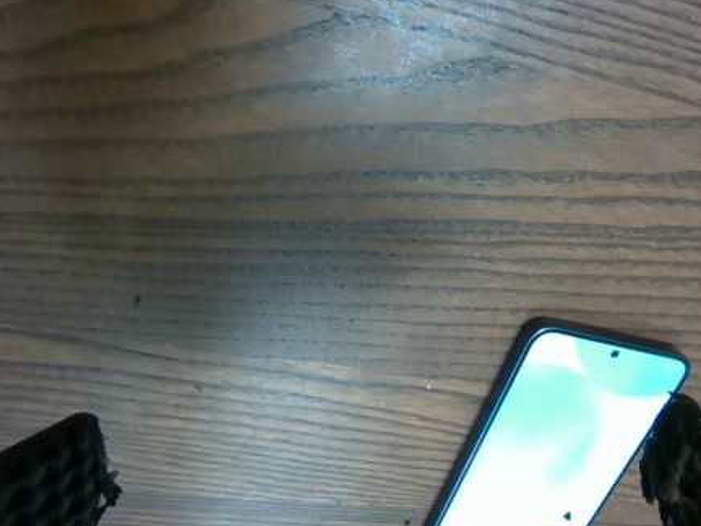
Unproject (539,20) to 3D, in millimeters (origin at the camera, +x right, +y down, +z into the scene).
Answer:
(58, -74, 158)

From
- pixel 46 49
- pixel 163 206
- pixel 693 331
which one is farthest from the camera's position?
pixel 693 331

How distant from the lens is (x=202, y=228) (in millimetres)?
174

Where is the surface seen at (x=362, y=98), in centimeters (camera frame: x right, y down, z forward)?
(0.4, -5.1, 16.2)

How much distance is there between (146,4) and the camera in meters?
0.145

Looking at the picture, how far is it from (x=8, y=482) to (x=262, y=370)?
127mm

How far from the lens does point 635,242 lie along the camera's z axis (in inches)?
7.66

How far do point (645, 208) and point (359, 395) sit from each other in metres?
0.128

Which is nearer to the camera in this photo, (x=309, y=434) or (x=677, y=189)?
(x=677, y=189)

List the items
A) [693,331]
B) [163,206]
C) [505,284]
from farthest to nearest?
1. [693,331]
2. [505,284]
3. [163,206]

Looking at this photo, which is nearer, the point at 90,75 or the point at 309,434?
the point at 90,75

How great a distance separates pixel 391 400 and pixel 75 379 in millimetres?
119

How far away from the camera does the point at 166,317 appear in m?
0.186

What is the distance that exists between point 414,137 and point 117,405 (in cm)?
14.6

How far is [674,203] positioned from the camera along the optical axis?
0.189 metres

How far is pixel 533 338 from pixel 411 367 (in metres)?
0.048

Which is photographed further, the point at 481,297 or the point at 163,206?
the point at 481,297

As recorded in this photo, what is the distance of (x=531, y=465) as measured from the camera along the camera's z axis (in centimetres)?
22.6

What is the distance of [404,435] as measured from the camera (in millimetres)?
221

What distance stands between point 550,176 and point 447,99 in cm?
4.7

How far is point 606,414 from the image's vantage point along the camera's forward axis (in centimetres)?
21.8

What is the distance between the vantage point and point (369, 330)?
19.7 centimetres

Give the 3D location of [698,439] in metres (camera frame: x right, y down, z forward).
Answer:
(0.052, 0.026, 0.077)
